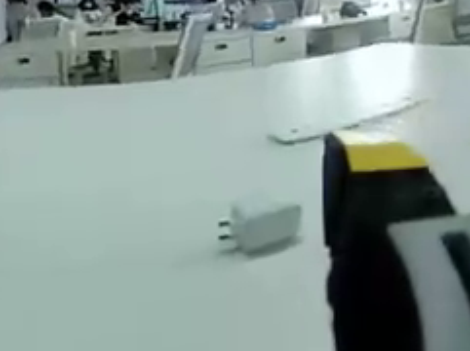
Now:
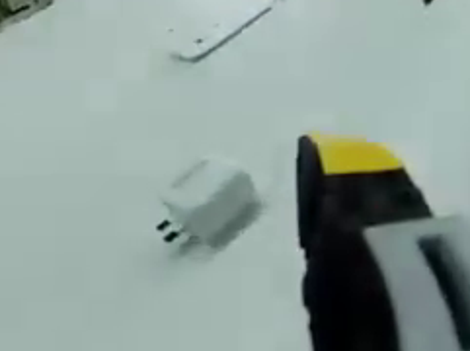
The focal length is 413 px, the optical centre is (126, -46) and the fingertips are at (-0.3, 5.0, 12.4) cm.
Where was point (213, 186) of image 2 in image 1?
[270, 206]
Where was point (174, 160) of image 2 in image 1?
[242, 192]
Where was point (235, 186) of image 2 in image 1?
[287, 212]
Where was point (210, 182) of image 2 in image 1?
[269, 203]
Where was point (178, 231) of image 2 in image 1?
[231, 235]
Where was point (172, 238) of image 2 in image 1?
[225, 239]
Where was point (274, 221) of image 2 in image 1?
[306, 252]
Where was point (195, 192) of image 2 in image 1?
[255, 205]
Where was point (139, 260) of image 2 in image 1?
[189, 250]
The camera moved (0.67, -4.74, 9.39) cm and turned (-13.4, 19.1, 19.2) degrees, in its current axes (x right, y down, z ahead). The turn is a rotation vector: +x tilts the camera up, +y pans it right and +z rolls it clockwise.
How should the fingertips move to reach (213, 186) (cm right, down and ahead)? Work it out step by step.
In image 1: (270, 206)
Lens distortion: noticeable, but triangulation still works here
Without the rotation = (270, 206) rotated by (13.4, -19.1, -19.2) degrees = (170, 47)
Parallax in y = 47 − 186 = -139 px
Pixels from centre = 47 − (-46) = 93 px
Depth = (focal length × move down − pixels from centre × move ahead) / parallax = (413 × (-4.74) − 93 × 9.39) / (-139) = (-1957.62 − 873.27) / (-139) = -2830.89 / (-139) = 20.4 cm
Right of the camera ≈ 4.9 cm
Down from the camera ≈ 13.2 cm
Offset = (right, down, depth) − fingertips = (4.9, 13.2, 20.4) − (-0.3, 5.0, 12.4) = (5.2, 8.2, 8.0) cm
Would the fingertips close on that exact spot? no
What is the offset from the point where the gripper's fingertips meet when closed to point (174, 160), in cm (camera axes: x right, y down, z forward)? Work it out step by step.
In image 1: (242, 192)
Lens distortion: too large to triangulate
Depth by eye ≈ 30.1 cm
Right of the camera ≈ 3.8 cm
Down from the camera ≈ 16.6 cm
Offset = (right, down, depth) − fingertips = (3.8, 16.6, 30.1) − (-0.3, 5.0, 12.4) = (4.1, 11.6, 17.7) cm
Would the fingertips close on that exact spot? no
